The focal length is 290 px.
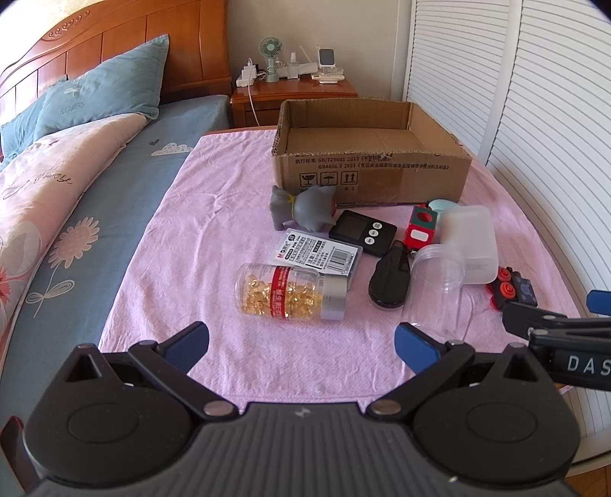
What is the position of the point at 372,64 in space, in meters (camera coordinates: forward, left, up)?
(1.156, -0.349, 0.956)

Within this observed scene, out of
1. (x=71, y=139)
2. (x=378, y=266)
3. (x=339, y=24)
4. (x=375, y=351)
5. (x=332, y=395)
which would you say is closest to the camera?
(x=332, y=395)

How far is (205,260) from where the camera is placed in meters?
0.31

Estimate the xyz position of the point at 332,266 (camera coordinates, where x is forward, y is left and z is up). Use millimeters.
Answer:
(283, -30, -9)

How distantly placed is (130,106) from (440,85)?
1.17 m

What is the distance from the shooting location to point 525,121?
46.4cm

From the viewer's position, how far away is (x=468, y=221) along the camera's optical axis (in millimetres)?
275

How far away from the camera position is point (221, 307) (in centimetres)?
26.5

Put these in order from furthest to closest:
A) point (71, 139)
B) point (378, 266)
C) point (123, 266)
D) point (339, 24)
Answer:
point (339, 24) > point (71, 139) > point (123, 266) > point (378, 266)

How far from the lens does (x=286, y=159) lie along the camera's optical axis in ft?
1.01

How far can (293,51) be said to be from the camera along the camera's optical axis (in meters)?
1.09

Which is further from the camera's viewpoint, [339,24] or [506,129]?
[339,24]

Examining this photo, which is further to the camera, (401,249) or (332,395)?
(401,249)

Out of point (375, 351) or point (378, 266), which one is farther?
point (378, 266)

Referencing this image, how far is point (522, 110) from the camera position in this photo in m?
0.46

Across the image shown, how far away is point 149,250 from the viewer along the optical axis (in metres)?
0.32

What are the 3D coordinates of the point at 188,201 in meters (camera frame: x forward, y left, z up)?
(0.385, 0.166, 0.080)

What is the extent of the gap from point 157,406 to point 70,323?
440mm

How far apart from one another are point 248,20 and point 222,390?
1.41m

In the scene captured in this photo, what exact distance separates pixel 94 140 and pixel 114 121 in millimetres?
139

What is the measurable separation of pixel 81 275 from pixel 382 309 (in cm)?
49.2

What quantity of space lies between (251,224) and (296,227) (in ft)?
0.18

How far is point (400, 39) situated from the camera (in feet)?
3.36
